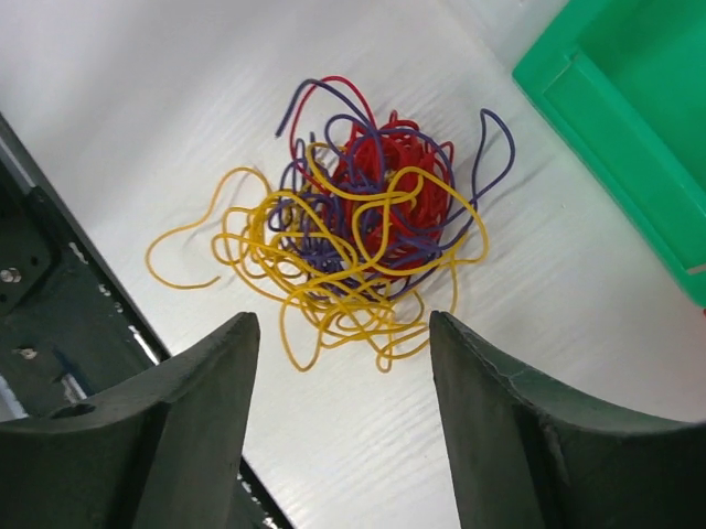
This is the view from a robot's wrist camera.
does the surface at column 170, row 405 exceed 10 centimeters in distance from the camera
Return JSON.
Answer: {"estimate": false}
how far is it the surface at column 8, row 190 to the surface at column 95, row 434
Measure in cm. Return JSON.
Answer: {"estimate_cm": 32.7}
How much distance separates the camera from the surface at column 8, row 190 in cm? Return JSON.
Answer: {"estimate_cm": 30.6}
